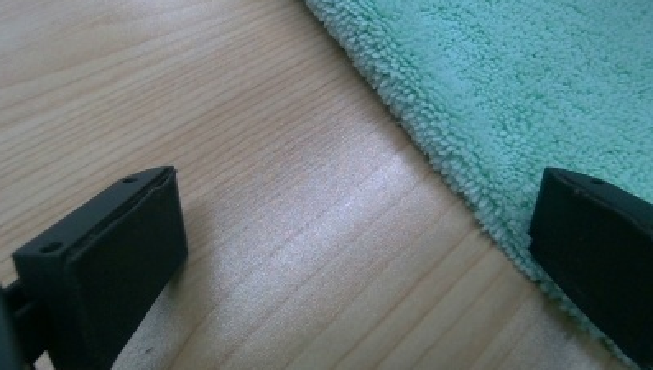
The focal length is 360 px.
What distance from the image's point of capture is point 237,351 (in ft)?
0.286

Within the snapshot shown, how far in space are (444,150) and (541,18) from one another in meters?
0.071

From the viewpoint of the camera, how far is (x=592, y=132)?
10.0cm

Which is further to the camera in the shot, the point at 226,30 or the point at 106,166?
the point at 226,30

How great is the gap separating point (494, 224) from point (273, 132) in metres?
0.068

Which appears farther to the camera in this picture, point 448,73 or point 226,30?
point 226,30

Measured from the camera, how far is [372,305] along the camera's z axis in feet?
0.300

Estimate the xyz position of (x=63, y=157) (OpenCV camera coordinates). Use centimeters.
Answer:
(-7.9, -0.8, 10.8)

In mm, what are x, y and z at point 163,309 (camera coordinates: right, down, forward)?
(-41, 32, 91)

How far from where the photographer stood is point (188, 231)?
0.099 m

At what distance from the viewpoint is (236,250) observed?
0.318 feet

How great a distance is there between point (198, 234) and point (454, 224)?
0.072 m

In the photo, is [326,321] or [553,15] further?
[553,15]

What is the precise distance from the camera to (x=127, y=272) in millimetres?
66

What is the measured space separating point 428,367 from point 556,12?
12.6 centimetres

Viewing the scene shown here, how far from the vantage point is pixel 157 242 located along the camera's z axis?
74 mm

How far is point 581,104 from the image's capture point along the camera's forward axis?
104mm

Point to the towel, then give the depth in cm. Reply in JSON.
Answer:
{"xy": [543, 69], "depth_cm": 10.9}
